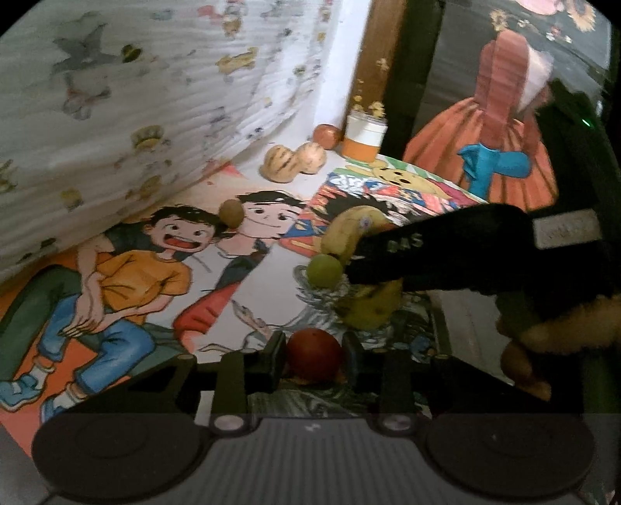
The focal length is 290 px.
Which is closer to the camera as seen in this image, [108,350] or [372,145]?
[108,350]

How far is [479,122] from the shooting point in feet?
2.23

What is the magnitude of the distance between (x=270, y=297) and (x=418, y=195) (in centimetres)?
33.9

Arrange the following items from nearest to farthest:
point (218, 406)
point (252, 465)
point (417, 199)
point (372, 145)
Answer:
point (252, 465) → point (218, 406) → point (417, 199) → point (372, 145)

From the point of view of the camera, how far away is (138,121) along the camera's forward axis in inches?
6.58

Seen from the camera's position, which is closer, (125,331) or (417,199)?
(125,331)

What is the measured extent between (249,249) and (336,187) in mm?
227

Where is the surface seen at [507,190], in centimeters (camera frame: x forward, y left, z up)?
(75.0, -63.3, 25.5)

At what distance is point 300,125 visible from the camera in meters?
0.57

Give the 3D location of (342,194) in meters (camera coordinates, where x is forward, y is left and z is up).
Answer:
(0.403, -0.043, 0.107)

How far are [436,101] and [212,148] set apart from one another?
28.90 inches

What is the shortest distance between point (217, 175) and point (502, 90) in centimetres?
84.4

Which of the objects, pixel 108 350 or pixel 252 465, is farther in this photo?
pixel 108 350

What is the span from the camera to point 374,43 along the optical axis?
503mm

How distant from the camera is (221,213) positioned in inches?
10.21

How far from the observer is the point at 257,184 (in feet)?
1.21

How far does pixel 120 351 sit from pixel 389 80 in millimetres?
791

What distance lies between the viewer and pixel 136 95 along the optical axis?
0.502 ft

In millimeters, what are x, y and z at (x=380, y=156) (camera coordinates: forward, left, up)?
(643, -163, 269)

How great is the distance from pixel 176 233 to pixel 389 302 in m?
0.19

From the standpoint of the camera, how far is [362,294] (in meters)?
0.18

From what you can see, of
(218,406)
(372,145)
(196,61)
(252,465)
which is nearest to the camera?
(252,465)

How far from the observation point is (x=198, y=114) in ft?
0.76
